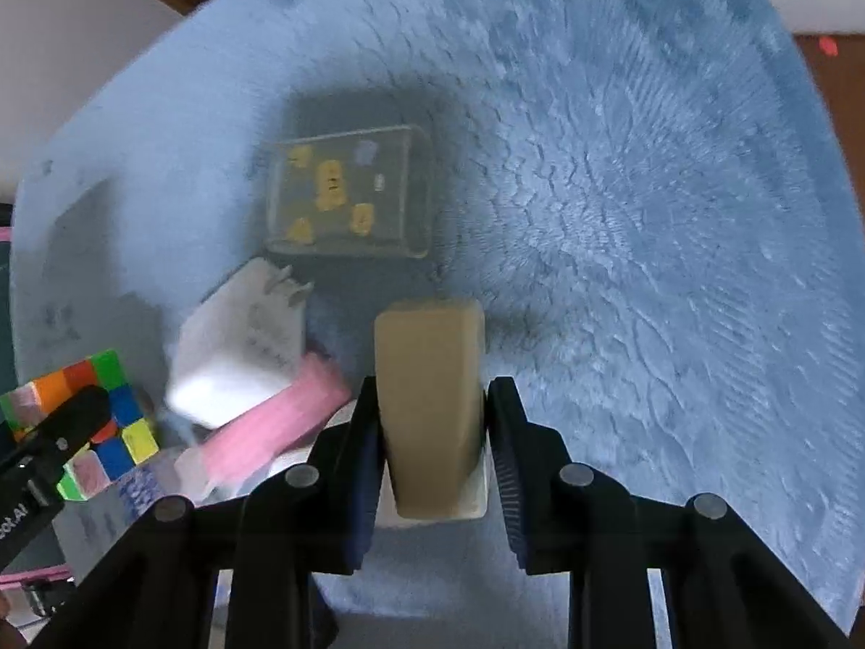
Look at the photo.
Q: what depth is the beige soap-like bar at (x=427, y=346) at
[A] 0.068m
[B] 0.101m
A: [B] 0.101m
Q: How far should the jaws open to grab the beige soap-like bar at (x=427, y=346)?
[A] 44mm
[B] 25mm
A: [B] 25mm
